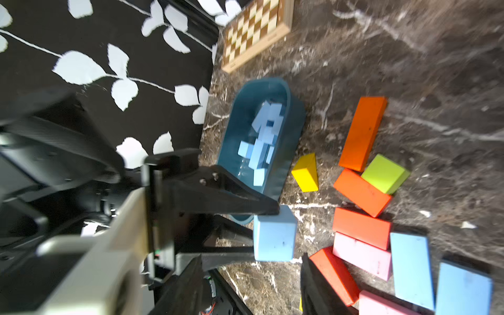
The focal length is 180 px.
How far should the hand move laterally to line up with the dark tray located at 294,114? (in centimeters) A rough figure will do.
7 cm right
Given the gripper's current pointing direction, how far ahead of the fingertips is the dark tray located at 294,114? (in centimeters) A rough figure will do.
22 cm
Point the gripper at the dark tray located at 294,114: going by the camera picture, up or down?
Up
